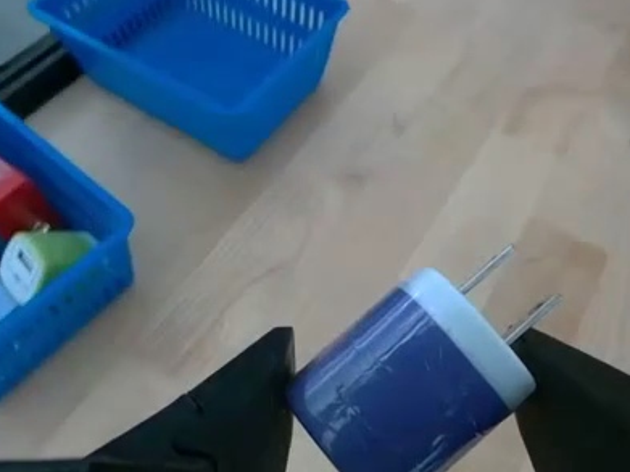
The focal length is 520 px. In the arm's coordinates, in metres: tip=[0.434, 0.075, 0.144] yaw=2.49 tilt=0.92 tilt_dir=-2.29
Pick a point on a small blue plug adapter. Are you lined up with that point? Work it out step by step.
Small blue plug adapter: pixel (403, 393)
Where the gripper would land, going straight down: (399, 344)
Error right in the picture ≈ -0.004 m
Error up in the picture ≈ -0.017 m
Picture right, in the arm's axes = (cos(yaw), sin(yaw)) = (cos(2.49), sin(2.49)) = (-0.795, 0.606)
Picture up, in the arm's axes = (-sin(yaw), cos(yaw)) = (-0.606, -0.795)
Move = error right × picture right + error up × picture up = -0.004 × (-0.795, 0.606) + (-0.017) × (-0.606, -0.795) = (0.013, 0.011) m
Goal = tip + move = (0.434, 0.075) + (0.013, 0.011) = (0.447, 0.086) m
Length of the move = √(0.013² + 0.011²) = 0.017 m
Lined up (within 0.02 m)? 0.017 < 0.02, so yes
